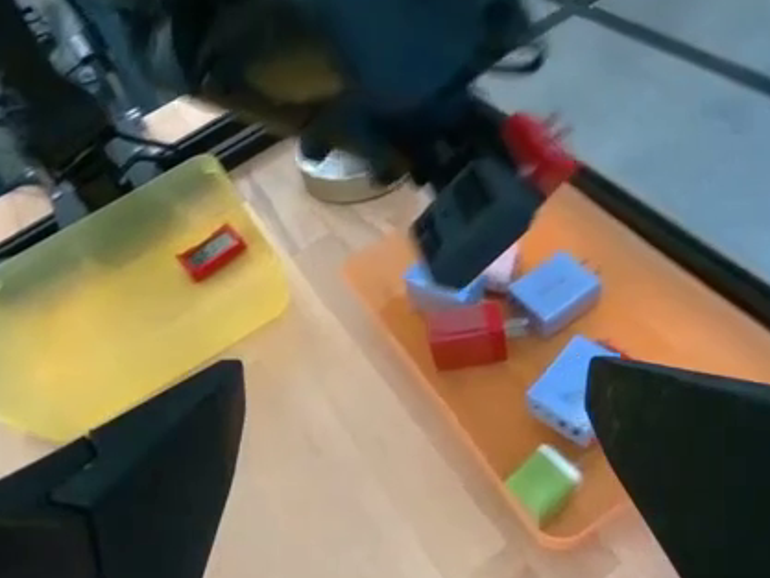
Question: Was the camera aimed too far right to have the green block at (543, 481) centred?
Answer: No

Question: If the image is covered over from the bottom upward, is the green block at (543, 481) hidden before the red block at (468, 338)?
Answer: Yes

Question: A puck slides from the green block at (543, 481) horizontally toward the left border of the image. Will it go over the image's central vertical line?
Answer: Yes

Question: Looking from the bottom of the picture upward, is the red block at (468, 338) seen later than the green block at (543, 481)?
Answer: Yes

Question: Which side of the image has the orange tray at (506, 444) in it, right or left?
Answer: Right

